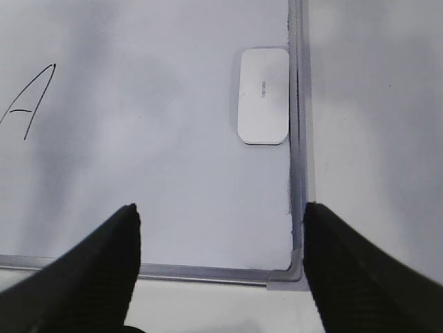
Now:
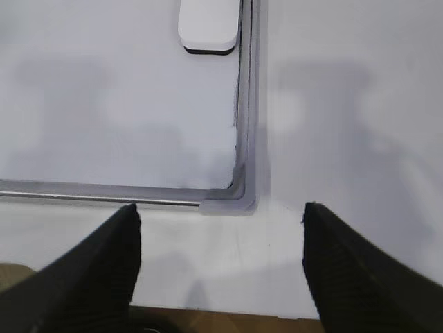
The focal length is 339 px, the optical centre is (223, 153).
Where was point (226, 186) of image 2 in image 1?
[286, 268]
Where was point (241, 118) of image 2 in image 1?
[294, 205]
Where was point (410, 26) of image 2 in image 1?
out of view
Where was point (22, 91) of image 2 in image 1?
[118, 185]
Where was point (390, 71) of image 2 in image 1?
[423, 154]
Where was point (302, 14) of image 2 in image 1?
[342, 99]
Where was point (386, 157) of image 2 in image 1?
[419, 237]
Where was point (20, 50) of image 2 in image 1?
[111, 147]
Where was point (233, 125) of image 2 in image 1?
[288, 212]
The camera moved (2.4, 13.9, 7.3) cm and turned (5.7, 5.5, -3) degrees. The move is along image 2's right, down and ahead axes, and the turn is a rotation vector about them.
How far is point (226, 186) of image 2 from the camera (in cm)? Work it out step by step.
Match in image 1: (286, 268)
Lens distortion: small
Corrected for the turn = (286, 268) rotated by (-5.7, -5.5, 3) degrees = (248, 308)
Parallax in y = 308 - 186 = 122 px
Pixels from centre = 308 - 153 = 155 px
Depth = (focal length · move down - pixels from centre · move ahead) / parallax = (339 · 13.9 - 155 · 7.3) / 122 = (4712.1 - 1131.5) / 122 = 3580.6 / 122 = 29.3 cm
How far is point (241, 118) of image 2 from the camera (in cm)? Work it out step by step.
Match in image 1: (294, 205)
Lens distortion: small
Corrected for the turn = (294, 205) rotated by (-5.7, -5.5, 3) degrees = (258, 242)
Parallax in y = 242 - 118 = 124 px
Pixels from centre = 242 - 153 = 89 px
Depth = (focal length · move down - pixels from centre · move ahead) / parallax = (339 · 13.9 - 89 · 7.3) / 124 = (4712.1 - 649.7) / 124 = 4062.4 / 124 = 32.8 cm
